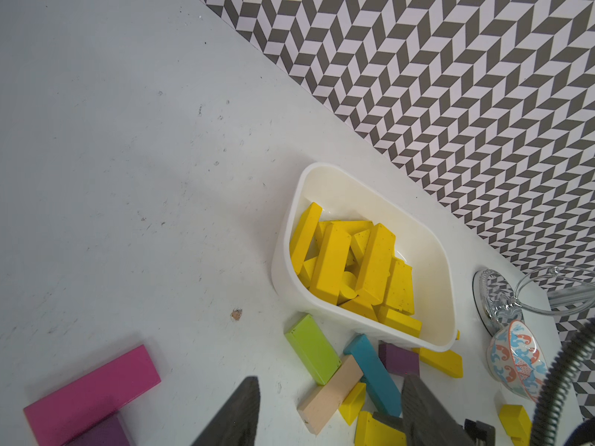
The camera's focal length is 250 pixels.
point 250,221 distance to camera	12 inches
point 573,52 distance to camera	13 inches
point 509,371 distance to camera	14 inches
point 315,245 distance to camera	12 inches
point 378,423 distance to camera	10 inches
